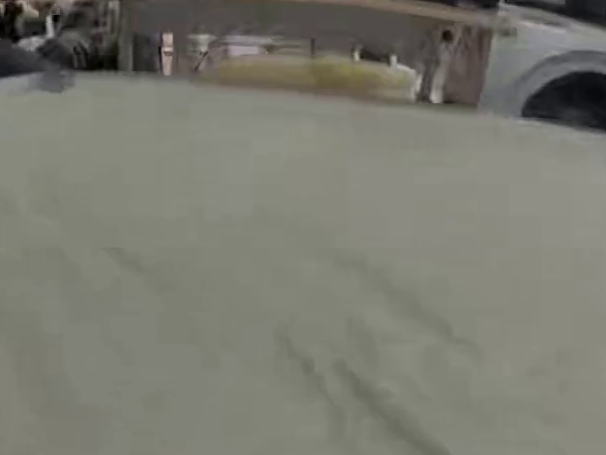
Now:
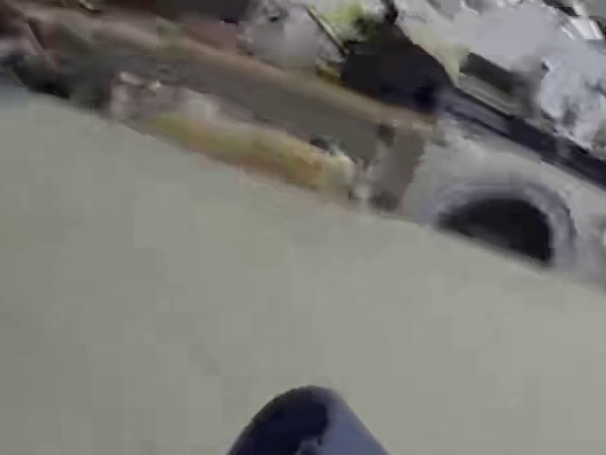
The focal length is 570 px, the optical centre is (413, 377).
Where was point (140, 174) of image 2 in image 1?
[222, 123]
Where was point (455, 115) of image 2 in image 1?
[512, 1]
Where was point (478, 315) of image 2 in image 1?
[595, 196]
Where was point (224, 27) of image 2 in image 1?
out of view
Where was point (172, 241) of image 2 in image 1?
[280, 178]
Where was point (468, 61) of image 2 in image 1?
out of view
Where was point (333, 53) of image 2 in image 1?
out of view
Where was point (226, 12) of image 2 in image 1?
out of view
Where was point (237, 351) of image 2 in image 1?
[386, 272]
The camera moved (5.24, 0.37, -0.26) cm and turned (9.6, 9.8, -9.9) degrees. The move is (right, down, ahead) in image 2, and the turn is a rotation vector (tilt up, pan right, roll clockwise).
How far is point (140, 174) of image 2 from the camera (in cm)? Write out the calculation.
Same point in image 1: (222, 123)
Lens distortion: too large to triangulate
Depth by eye ≈ 70.3 cm
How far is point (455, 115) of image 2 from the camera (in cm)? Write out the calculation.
Same point in image 1: (512, 1)
Lens distortion: too large to triangulate
Depth by eye ≈ 126.7 cm
